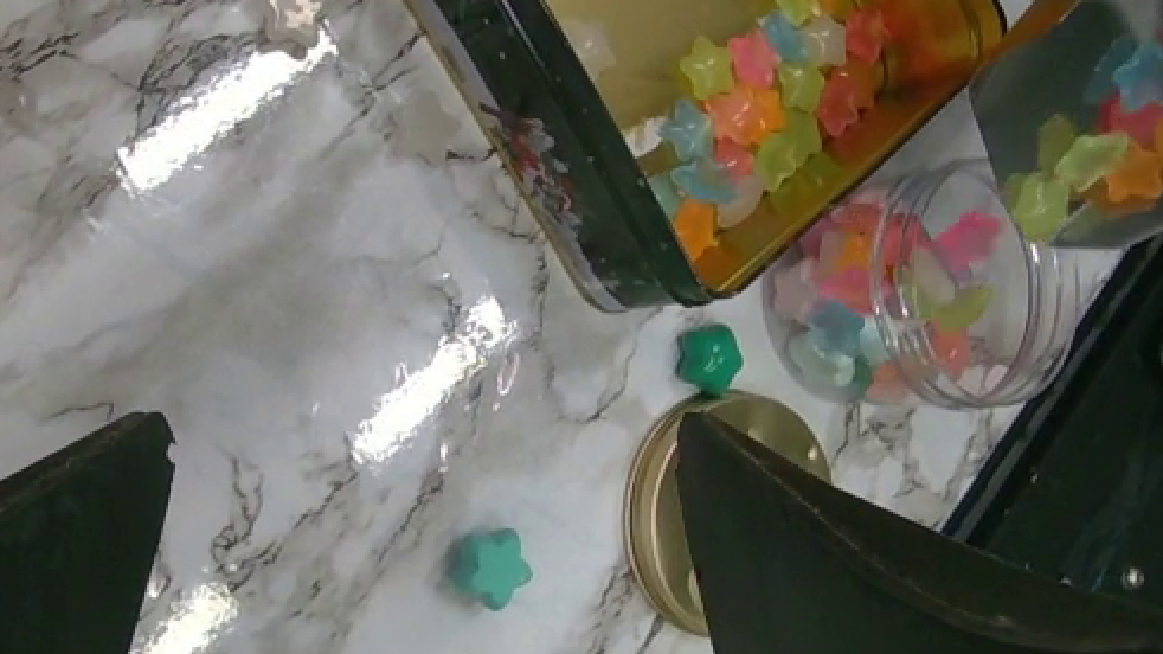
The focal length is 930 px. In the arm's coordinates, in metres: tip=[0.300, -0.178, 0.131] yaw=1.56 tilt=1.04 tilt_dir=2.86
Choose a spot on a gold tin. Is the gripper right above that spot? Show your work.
Gold tin: at (496, 48)
Spot straight below the gripper: (253, 429)
Error right in the image ≈ 0.058 m
Error up in the image ≈ 0.105 m
Image right, in the arm's axes = (cos(yaw), sin(yaw)) = (cos(1.56), sin(1.56)) = (0.011, 1.000)
Image up, in the arm's axes = (-sin(yaw), cos(yaw)) = (-1.000, 0.011)
Move = error right × image right + error up × image up = 0.058 × (0.011, 1.000) + 0.105 × (-1.000, 0.011) = (-0.104, 0.059) m
Goal = tip + move = (0.300, -0.178) + (-0.104, 0.059) = (0.196, -0.119) m
Distance to move = √((-0.104)² + 0.059²) = 0.120 m
Lined up (within 0.02 m)? 0.120 ≥ 0.02, so no
